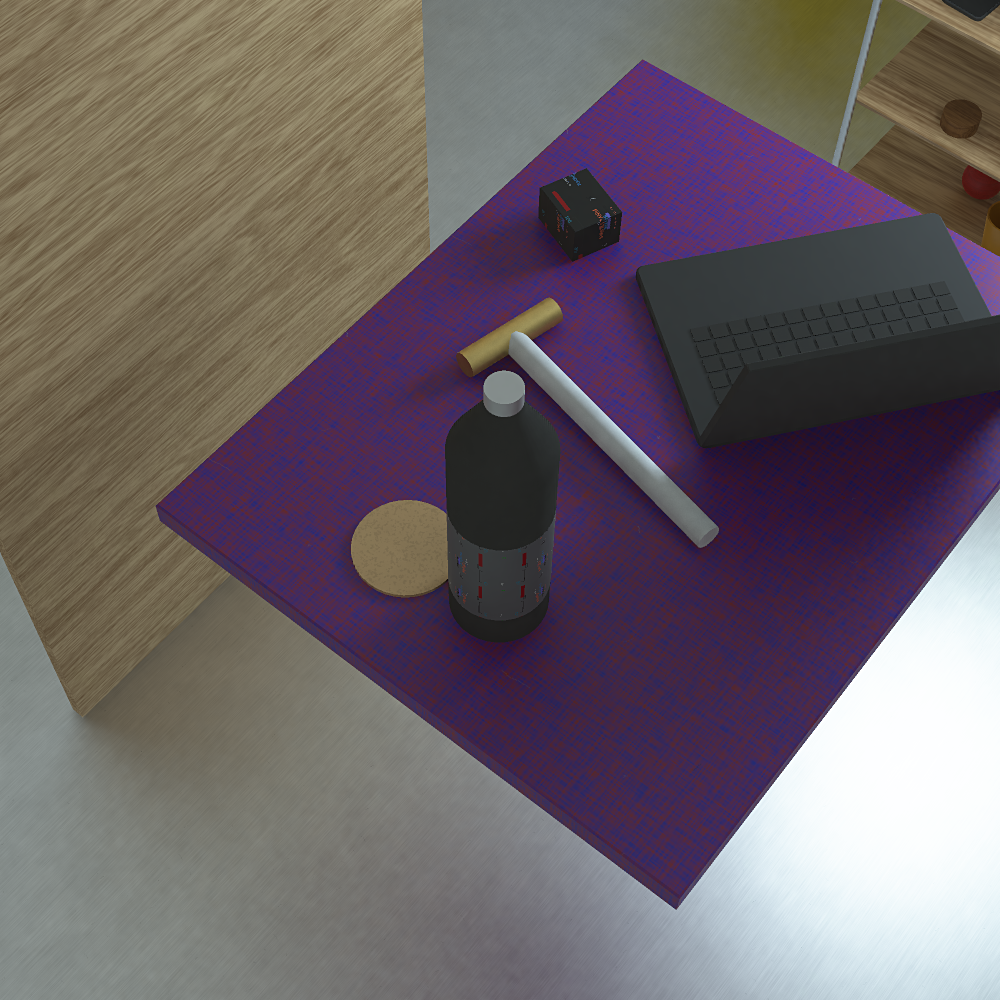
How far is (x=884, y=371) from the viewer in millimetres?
1452

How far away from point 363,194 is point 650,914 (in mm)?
1019

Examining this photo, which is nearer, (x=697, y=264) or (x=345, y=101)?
(x=697, y=264)

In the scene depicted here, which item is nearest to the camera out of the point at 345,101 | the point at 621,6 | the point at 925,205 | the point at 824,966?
the point at 345,101

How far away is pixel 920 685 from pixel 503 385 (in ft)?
4.530

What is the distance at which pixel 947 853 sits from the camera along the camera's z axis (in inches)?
89.42

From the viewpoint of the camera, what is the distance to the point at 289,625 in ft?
8.024

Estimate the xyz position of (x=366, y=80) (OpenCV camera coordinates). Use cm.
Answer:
(-16.2, -51.0, 204.4)

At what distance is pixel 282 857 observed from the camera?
7.401 ft

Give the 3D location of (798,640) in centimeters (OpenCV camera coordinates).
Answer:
(25.9, 12.2, 145.5)

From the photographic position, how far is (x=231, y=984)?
2163 millimetres

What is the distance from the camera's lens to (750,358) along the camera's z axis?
5.261 feet

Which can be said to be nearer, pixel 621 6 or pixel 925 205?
pixel 925 205

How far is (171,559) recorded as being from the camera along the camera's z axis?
2316 mm

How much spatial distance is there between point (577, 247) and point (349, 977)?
1039 mm

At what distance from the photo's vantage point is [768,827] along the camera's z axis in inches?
90.07

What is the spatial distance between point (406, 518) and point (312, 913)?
89.4cm
